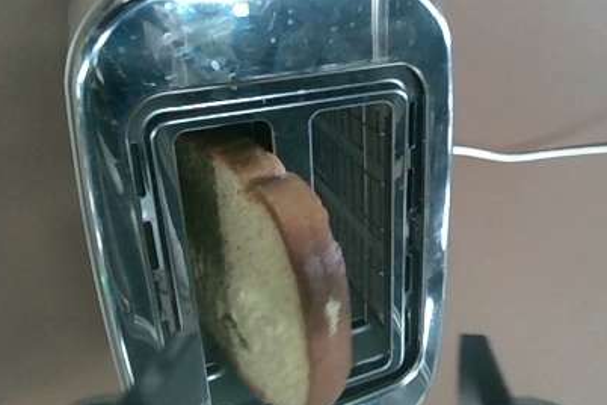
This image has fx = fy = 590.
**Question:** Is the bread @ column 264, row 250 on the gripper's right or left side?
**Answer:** left

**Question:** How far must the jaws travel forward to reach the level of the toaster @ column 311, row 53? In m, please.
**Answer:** ~0.066 m

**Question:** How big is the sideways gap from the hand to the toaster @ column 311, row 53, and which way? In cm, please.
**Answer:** left: 1.2 cm

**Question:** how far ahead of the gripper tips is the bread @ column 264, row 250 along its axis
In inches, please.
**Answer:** ~1.6 in

